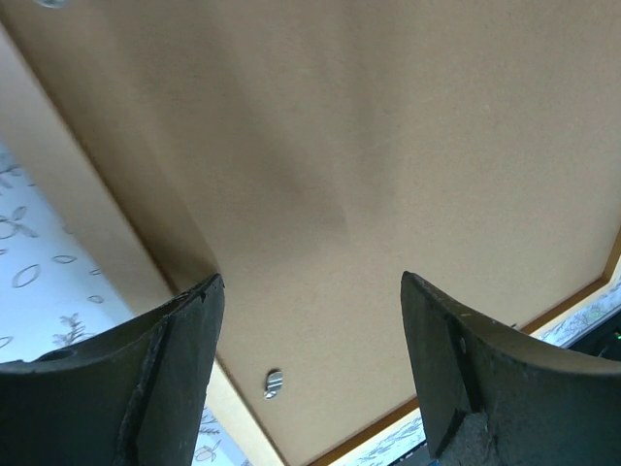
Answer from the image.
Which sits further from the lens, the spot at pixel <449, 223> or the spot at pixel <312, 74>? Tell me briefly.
Probably the spot at pixel <449, 223>.
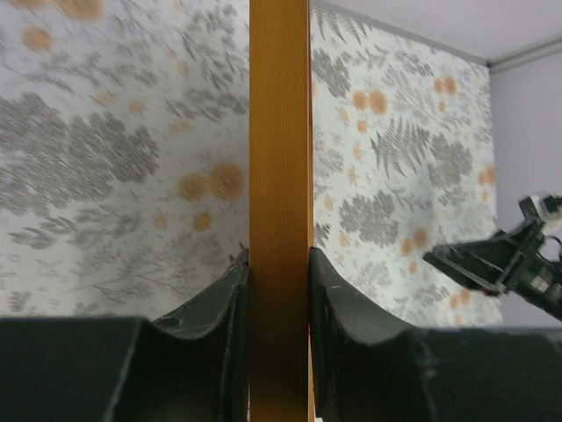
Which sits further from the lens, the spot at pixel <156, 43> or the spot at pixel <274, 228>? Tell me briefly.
Probably the spot at pixel <156, 43>.
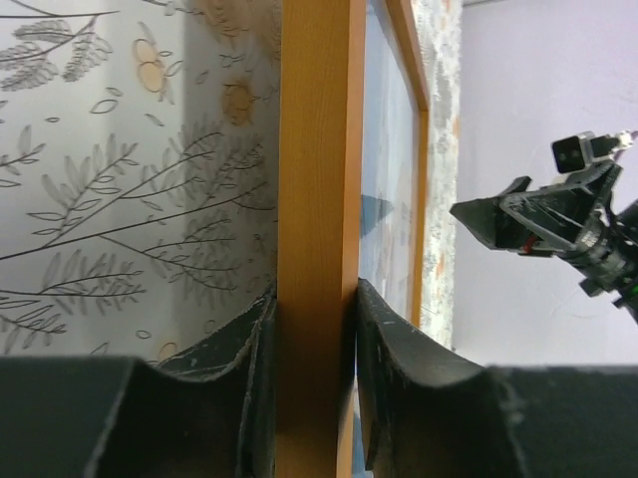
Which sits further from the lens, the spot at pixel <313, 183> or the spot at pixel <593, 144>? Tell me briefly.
Probably the spot at pixel <593, 144>.
